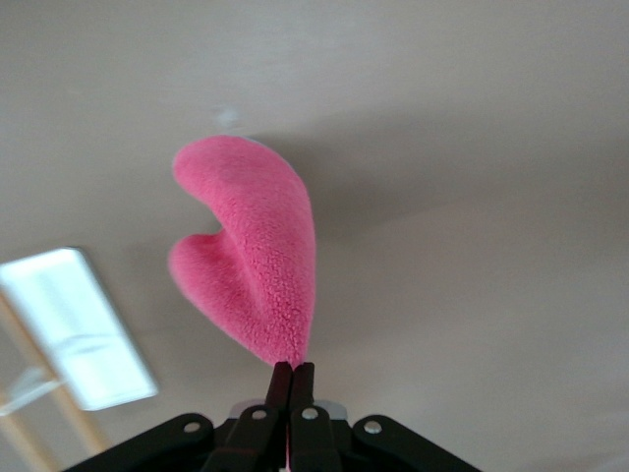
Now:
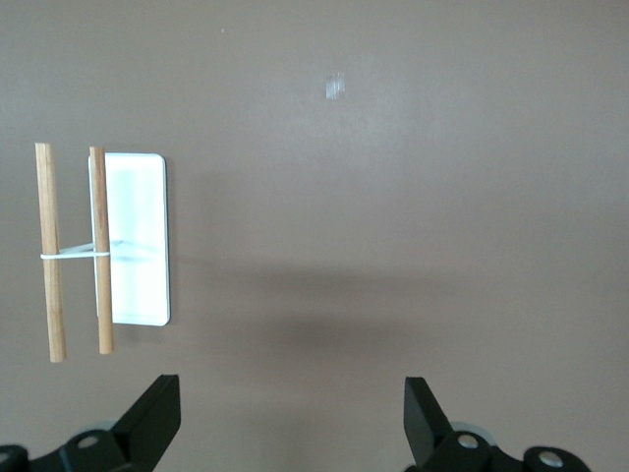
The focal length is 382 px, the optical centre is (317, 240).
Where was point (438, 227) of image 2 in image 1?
[379, 223]
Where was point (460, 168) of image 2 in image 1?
[383, 160]
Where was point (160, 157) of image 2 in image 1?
[71, 249]
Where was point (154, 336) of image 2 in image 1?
[149, 405]
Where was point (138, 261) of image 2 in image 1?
[98, 348]
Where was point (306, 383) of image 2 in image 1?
hidden
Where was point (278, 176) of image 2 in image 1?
[201, 227]
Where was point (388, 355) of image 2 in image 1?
[368, 347]
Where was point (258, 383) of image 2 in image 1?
hidden
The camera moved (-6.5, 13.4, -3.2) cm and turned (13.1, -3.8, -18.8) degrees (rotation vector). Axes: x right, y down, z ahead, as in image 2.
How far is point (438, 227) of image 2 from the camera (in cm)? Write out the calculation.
In image 1: (379, 223)
Lens distortion: small
Corrected for the turn = (379, 223) rotated by (-13.1, 3.8, 18.8) degrees = (394, 336)
Parallax in y = 336 - 227 = 109 px
Pixels from centre = 336 - 240 = 96 px
Depth = (focal length * move down - pixels from centre * move ahead) / parallax = (382 * 13.4 - 96 * (-3.2)) / 109 = (5118.8 - (-307.2)) / 109 = 5426 / 109 = 49.8 cm
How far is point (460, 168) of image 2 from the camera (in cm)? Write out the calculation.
In image 1: (383, 160)
Lens distortion: small
Corrected for the turn = (383, 160) rotated by (-13.1, 3.8, 18.8) degrees = (416, 276)
Parallax in y = 276 - 168 = 108 px
Pixels from centre = 276 - 240 = 36 px
Depth = (focal length * move down - pixels from centre * move ahead) / parallax = (382 * 13.4 - 36 * (-3.2)) / 108 = (5118.8 - (-115.2)) / 108 = 5234 / 108 = 48.5 cm
